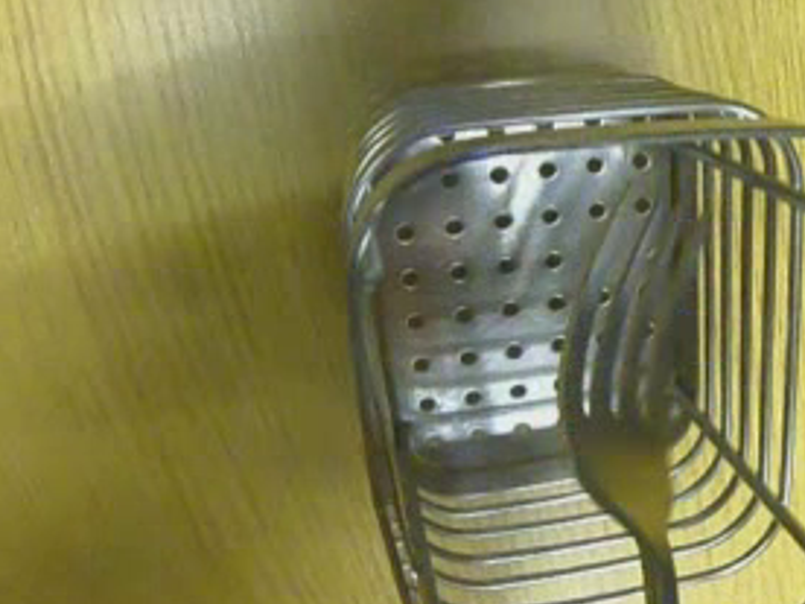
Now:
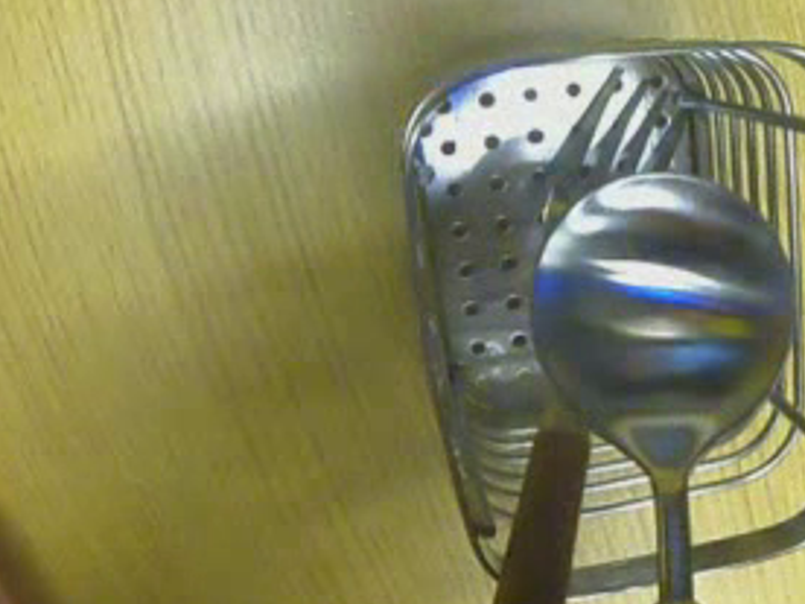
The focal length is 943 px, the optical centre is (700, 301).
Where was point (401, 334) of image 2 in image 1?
[331, 353]
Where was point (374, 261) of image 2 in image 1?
[309, 298]
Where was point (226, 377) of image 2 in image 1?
[148, 418]
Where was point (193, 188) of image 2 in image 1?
[113, 212]
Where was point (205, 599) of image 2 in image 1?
out of view
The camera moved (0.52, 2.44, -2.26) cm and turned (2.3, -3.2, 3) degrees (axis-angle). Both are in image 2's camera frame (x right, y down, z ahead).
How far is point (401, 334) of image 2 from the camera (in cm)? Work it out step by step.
In image 1: (331, 353)
Lens distortion: too large to triangulate
Estimated depth ~ 24.4 cm
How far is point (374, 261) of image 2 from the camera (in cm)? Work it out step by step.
In image 1: (309, 298)
Lens distortion: too large to triangulate
Estimated depth ~ 23.7 cm
